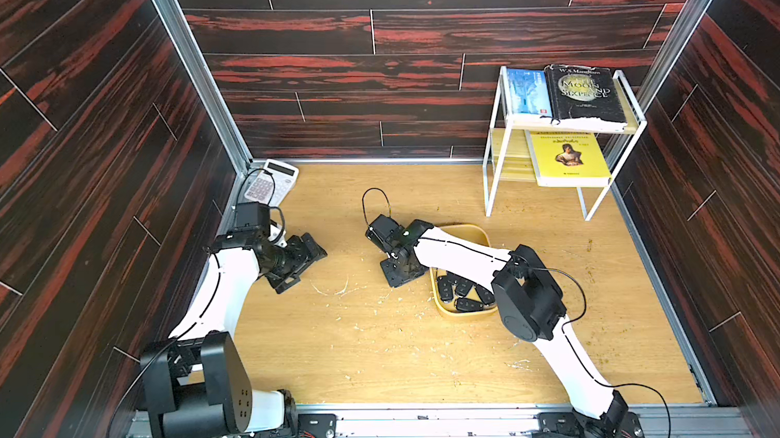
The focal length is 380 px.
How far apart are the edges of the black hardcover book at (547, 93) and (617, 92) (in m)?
0.160
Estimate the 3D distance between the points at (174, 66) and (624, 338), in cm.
124.6
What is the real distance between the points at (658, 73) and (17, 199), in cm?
132.9
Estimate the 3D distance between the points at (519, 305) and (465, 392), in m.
0.355
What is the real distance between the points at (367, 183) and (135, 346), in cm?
69.3
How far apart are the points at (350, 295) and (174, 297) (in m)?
0.418
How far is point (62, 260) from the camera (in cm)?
61.4
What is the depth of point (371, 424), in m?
0.780
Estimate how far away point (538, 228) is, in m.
1.075
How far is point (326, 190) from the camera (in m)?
1.169
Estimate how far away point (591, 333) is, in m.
0.888
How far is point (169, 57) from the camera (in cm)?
89.0
